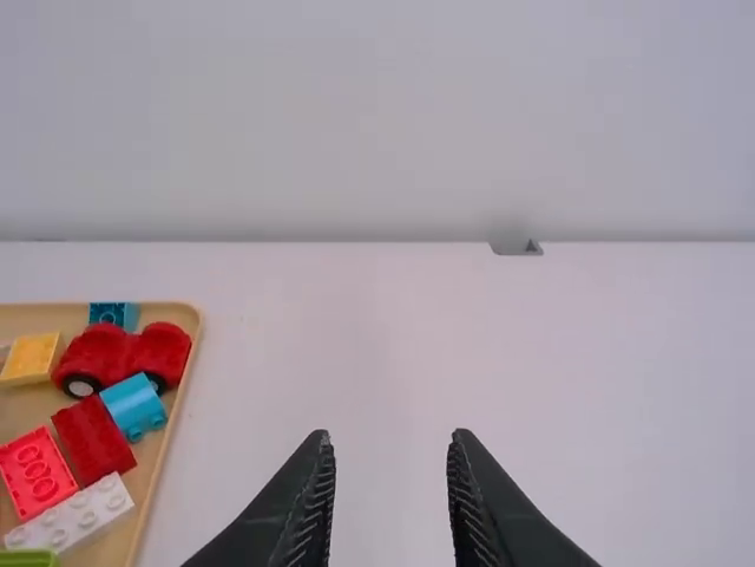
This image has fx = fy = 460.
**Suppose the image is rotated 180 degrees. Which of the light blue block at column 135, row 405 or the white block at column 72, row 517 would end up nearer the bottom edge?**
the light blue block

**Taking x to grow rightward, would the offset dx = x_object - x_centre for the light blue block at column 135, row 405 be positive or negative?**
negative

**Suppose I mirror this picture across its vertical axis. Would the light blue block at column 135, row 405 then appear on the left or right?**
right

